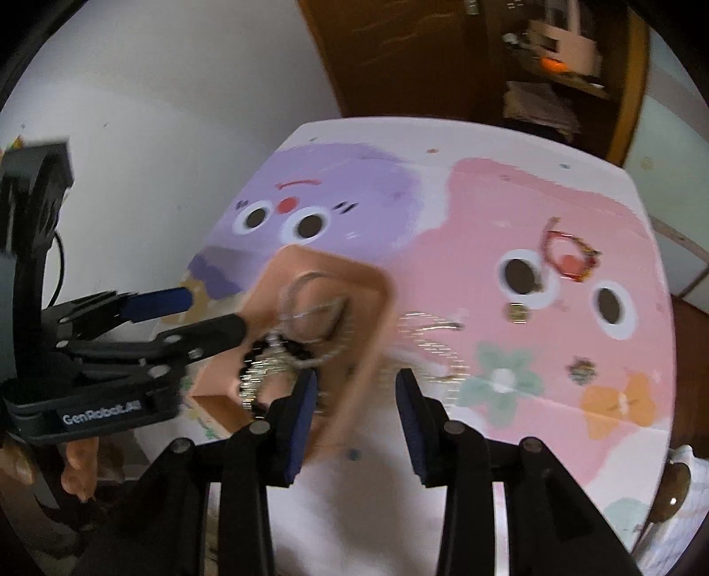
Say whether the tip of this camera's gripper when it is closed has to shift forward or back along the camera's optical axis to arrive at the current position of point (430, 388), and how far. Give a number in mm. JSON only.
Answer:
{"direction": "forward", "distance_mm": 80}

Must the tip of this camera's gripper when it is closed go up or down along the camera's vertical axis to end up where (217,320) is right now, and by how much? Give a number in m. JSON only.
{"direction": "up", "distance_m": 0.029}

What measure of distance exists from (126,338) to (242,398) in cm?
71.7

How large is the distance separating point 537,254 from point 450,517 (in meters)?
0.275

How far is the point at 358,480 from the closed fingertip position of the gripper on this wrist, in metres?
0.121

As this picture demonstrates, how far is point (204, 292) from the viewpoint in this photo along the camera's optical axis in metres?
0.326

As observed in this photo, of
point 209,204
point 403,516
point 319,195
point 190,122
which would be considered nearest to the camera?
point 403,516

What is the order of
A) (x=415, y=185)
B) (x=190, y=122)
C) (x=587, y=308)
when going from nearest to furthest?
(x=587, y=308) → (x=415, y=185) → (x=190, y=122)

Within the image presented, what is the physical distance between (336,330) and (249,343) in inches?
3.54

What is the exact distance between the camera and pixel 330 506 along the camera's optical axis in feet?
0.592

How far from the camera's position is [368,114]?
1313mm

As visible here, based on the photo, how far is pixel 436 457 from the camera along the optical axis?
0.227 feet

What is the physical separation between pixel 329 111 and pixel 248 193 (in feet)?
4.000

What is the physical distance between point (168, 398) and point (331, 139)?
1.569 feet

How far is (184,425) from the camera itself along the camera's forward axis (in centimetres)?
24.4

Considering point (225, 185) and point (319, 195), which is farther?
point (225, 185)

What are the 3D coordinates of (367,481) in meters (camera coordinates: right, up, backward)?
(0.010, -0.142, -0.186)

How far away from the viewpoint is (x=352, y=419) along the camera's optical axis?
211 mm

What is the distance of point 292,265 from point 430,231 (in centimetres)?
15.2

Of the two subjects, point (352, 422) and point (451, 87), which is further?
point (451, 87)

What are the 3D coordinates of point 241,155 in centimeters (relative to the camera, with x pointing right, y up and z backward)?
(-43.8, 57.8, -86.4)

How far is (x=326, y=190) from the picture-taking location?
35.3 centimetres

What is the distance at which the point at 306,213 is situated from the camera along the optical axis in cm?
34.0

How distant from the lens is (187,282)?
13.69 inches

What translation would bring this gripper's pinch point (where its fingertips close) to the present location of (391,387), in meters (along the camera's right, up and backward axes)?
(0.029, -0.032, -0.089)

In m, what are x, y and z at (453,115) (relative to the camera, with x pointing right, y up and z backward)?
(0.527, 1.020, -1.126)

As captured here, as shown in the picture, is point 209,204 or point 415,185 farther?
point 209,204
